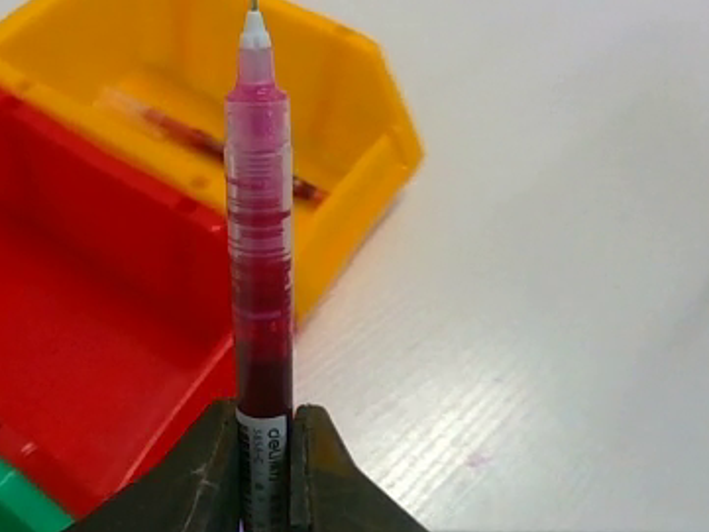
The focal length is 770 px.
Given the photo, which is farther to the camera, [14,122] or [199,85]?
[199,85]

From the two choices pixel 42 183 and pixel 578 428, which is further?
pixel 578 428

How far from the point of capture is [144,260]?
0.331m

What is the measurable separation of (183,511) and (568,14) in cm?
49.4

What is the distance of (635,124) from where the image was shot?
1.557 ft

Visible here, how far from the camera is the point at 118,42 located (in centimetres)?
40.1

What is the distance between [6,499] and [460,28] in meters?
0.384

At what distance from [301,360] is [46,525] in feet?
0.474

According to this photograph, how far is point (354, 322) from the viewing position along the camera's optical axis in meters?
0.372

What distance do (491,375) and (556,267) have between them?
0.076 meters

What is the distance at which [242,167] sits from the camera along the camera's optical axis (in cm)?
10.9

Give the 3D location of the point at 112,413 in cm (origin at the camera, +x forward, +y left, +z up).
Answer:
(32.2, 10.5, -6.4)

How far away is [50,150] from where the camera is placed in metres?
0.308

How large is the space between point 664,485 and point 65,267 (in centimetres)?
29.6

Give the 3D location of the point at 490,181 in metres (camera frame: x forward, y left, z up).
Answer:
(0.433, -0.073, 0.045)

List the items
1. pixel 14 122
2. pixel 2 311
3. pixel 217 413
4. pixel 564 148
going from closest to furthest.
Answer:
1. pixel 217 413
2. pixel 14 122
3. pixel 2 311
4. pixel 564 148

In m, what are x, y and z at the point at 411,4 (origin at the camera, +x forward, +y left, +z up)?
(0.498, -0.034, 0.162)

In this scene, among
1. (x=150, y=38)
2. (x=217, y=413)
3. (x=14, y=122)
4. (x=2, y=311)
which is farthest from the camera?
(x=150, y=38)

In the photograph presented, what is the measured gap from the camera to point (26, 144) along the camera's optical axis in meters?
0.314

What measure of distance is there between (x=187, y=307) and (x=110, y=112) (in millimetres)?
129

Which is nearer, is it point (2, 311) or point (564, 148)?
point (2, 311)

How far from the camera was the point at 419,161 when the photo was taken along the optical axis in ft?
1.279

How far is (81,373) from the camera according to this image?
329mm
